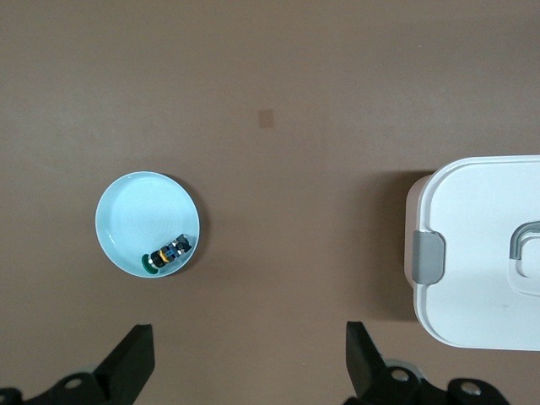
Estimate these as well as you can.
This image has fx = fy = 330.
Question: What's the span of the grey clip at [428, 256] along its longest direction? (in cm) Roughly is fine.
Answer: 7 centimetres

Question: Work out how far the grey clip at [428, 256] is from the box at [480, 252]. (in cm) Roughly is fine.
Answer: 6 centimetres

